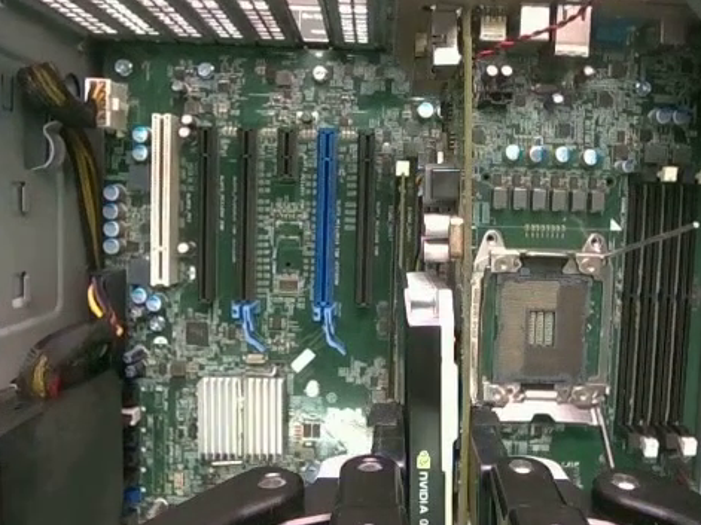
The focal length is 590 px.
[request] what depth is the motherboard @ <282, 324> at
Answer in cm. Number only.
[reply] 31.6
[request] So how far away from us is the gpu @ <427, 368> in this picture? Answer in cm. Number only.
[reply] 13.0
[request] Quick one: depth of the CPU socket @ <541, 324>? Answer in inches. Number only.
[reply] 12.2
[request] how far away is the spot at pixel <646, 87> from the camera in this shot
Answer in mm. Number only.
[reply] 294
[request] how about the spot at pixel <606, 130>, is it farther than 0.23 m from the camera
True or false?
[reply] True
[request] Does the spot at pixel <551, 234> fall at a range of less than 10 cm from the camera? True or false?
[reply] False
